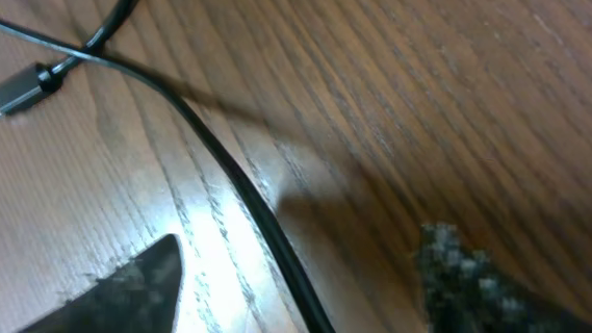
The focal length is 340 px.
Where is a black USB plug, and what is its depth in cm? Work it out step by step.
Position in the image: (31, 84)
Opposite edges: (8, 78), (27, 109)
Apparent size = sqrt((27 - 8)^2 + (109 - 78)^2) = 36 px
Physical size: about 1.8 cm
Distance from the camera = focal length * physical size / apparent size = 340 * 1.8 / 36 = 17.0 cm
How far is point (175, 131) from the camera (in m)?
0.14
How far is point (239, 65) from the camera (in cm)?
12.9
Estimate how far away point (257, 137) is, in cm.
12.7
